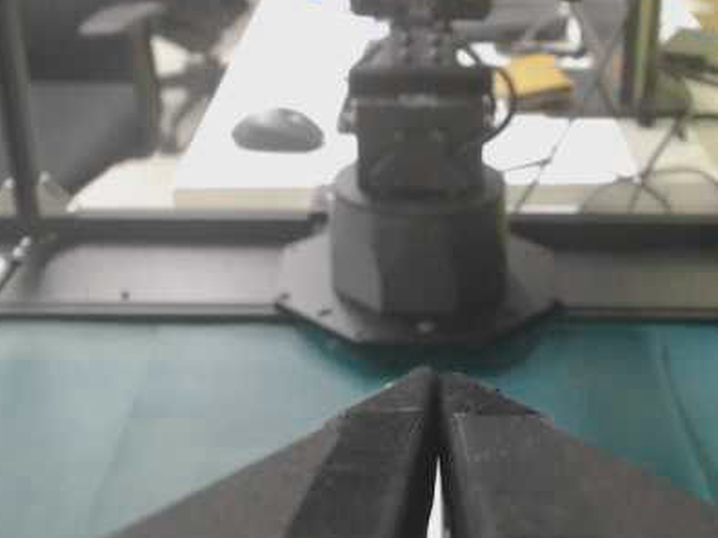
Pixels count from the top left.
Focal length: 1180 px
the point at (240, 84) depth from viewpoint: 148.6 centimeters
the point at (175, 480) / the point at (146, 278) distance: 25.7 centimeters
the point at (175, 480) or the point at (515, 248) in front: the point at (175, 480)
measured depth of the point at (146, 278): 85.8 centimeters
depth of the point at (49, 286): 84.9 centimeters
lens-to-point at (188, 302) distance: 81.0 centimeters
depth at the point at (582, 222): 91.9 centimeters
